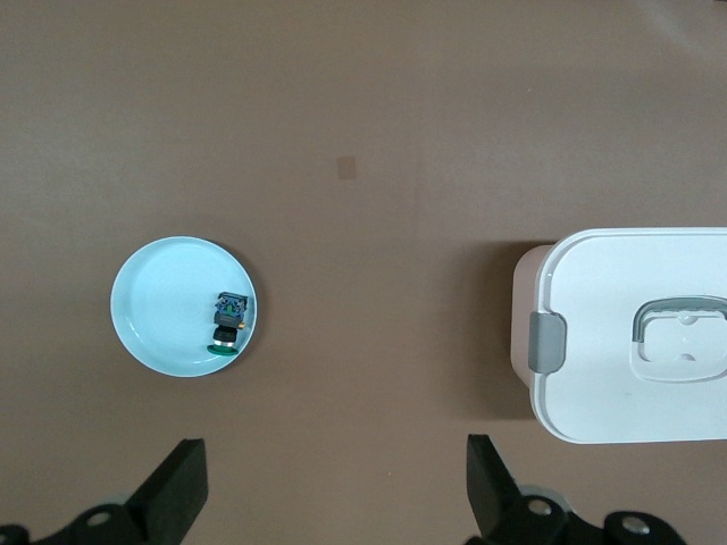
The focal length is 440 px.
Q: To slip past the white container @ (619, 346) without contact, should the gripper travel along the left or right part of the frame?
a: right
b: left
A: b: left
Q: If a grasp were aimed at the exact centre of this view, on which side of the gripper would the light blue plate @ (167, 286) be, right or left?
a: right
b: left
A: b: left
